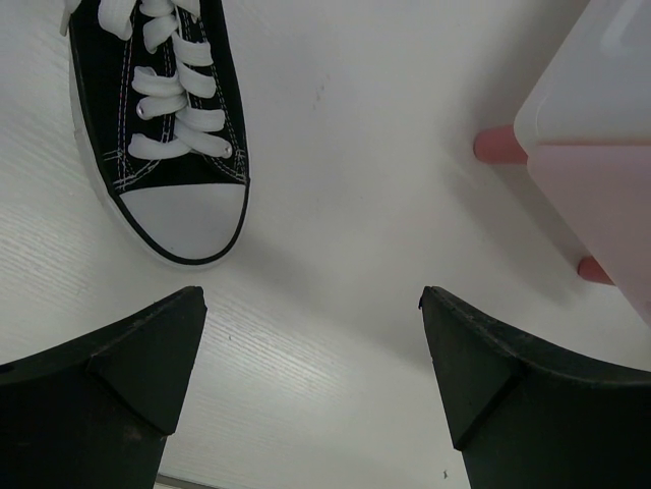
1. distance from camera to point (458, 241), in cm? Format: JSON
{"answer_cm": 36.7}
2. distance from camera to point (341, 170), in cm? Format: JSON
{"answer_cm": 29.9}
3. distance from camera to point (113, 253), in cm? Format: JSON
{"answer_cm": 24.6}
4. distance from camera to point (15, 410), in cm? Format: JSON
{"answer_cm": 6.1}
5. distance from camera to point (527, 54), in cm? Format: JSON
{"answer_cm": 35.3}
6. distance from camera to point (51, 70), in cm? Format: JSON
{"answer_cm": 21.2}
